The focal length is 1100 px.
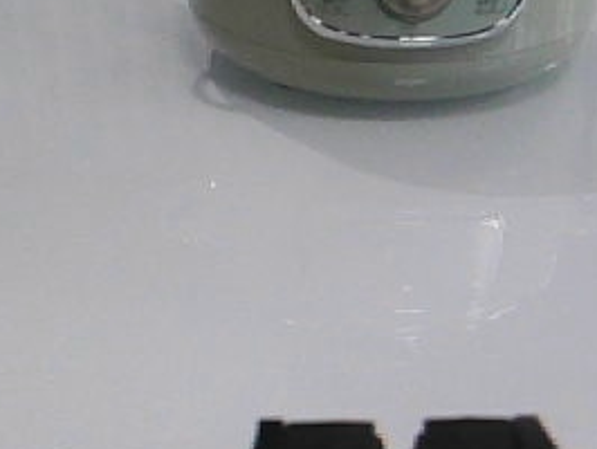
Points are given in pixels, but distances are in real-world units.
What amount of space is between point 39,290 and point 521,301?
0.640 ft

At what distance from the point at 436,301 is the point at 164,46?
0.32 metres

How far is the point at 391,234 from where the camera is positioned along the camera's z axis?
0.49 metres

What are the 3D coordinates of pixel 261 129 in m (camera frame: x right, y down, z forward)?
(-0.019, -0.051, 0.589)

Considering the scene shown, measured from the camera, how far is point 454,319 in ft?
1.42

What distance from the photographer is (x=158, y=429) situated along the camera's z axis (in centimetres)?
38.2

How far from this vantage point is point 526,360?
40.9 centimetres

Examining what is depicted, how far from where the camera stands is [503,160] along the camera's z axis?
55.6cm

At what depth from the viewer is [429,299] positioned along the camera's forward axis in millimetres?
447

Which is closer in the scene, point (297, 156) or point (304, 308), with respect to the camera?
point (304, 308)

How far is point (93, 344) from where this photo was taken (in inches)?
16.71

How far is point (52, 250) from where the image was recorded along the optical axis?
19.08 inches

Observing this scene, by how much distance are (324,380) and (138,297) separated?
93mm

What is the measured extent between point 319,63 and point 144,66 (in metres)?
0.14

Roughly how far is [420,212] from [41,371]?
18.8cm

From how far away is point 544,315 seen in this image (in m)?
0.44

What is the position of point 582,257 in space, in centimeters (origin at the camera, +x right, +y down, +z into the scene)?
(12.3, 1.4, 47.3)

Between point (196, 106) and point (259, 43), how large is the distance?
53 millimetres

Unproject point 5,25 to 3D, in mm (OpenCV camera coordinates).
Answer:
(-186, -127, 724)
